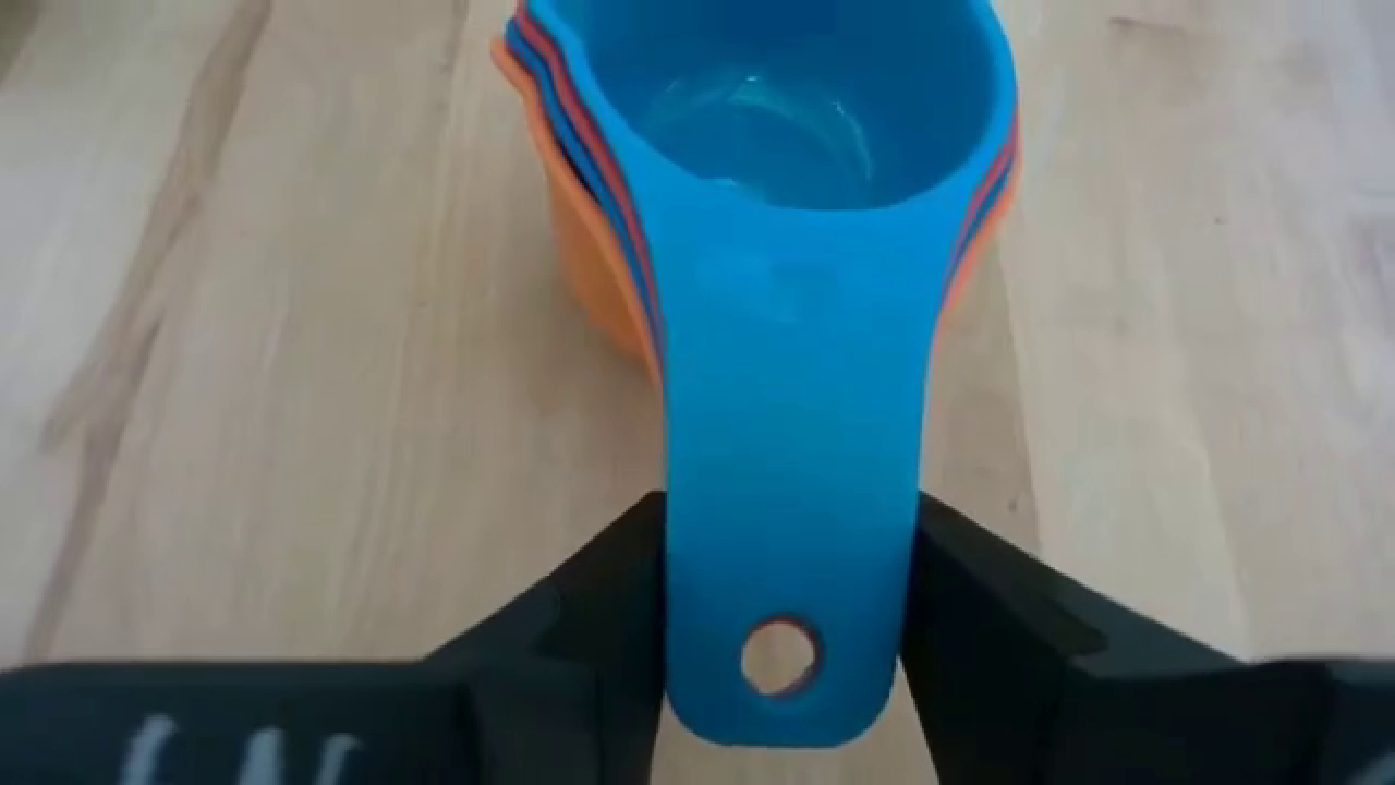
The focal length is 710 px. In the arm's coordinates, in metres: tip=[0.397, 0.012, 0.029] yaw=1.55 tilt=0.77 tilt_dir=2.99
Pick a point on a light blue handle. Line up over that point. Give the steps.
Light blue handle: at (787, 544)
Where the gripper would land: (767, 515)
Offset right in the picture ≈ -0.003 m
Offset up in the picture ≈ -0.008 m
Picture right, in the arm's axes = (cos(yaw), sin(yaw)) = (cos(1.55), sin(1.55)) = (0.021, 1.000)
Picture up, in the arm's axes = (-sin(yaw), cos(yaw)) = (-1.000, 0.021)
Move = offset right × picture right + offset up × picture up = -0.003 × (0.021, 1.000) + (-0.008) × (-1.000, 0.021) = (0.008, -0.003) m
Goal = tip + move = (0.397, 0.012) + (0.008, -0.003) = (0.405, 0.009) m
Distance to move = √(0.008² + (-0.003)²) = 0.009 m
Lined up already (within 0.02 m)? 0.009 < 0.02, so yes
